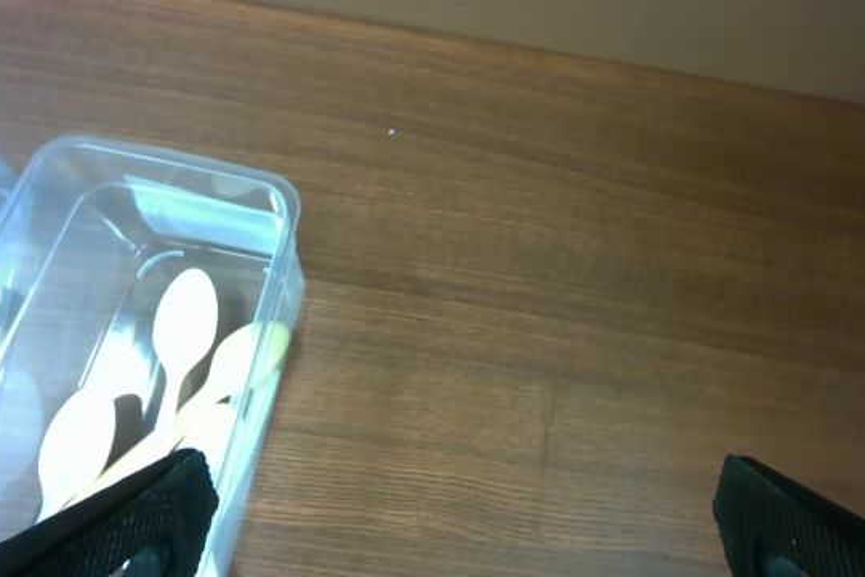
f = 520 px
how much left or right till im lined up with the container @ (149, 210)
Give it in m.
0.190 m to the left
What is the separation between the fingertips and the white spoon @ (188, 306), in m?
0.277 m
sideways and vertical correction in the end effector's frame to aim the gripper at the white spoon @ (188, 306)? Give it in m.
0.169 m to the left / 0.071 m down
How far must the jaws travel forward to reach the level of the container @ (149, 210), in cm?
22.9 cm
